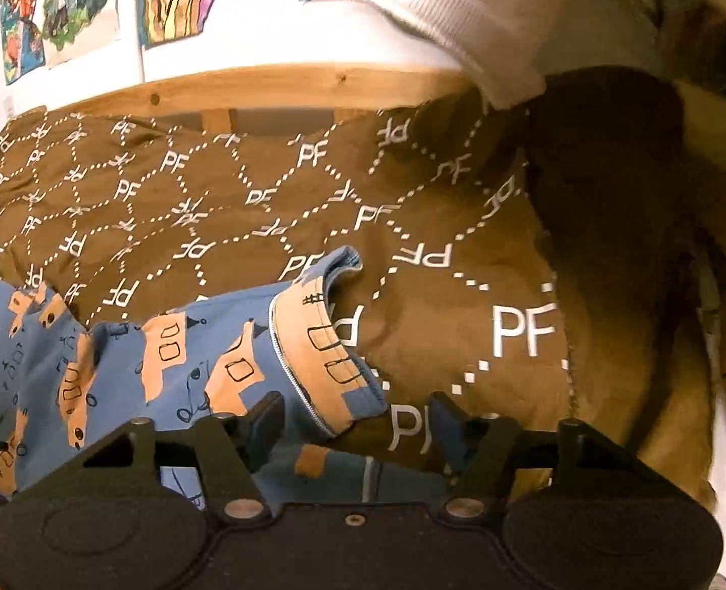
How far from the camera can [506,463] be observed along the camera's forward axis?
0.225 ft

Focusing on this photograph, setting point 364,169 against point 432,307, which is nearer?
point 432,307

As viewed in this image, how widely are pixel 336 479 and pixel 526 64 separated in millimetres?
209

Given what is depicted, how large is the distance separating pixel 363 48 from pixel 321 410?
0.435m

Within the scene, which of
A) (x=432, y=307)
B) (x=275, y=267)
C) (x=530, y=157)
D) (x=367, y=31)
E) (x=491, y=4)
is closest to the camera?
(x=491, y=4)

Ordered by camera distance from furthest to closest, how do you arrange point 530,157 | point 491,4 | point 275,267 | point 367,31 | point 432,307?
1. point 367,31
2. point 275,267
3. point 530,157
4. point 432,307
5. point 491,4

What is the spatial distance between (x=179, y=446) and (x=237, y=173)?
385mm

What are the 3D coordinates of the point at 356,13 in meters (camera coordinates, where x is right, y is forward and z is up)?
(-0.006, 0.377, 0.354)

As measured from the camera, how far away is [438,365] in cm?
17.3

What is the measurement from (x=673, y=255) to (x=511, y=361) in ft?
0.465

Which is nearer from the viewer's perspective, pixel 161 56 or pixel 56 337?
pixel 56 337

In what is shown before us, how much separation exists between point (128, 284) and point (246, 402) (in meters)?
0.178

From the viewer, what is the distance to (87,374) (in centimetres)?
21.7

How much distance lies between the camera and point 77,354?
219 millimetres

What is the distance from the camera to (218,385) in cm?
18.2

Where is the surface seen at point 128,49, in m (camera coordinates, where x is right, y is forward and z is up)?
(-0.394, 0.446, 0.424)

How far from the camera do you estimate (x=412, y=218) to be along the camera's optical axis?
0.828 feet

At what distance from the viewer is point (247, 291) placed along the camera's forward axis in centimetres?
24.7

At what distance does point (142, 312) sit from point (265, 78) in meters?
0.314

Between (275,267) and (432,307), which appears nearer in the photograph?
(432,307)

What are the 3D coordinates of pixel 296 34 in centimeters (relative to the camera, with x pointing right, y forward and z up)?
(-8.6, 40.9, 34.7)

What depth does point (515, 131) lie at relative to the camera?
242 millimetres

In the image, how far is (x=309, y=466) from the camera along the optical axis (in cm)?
15.4
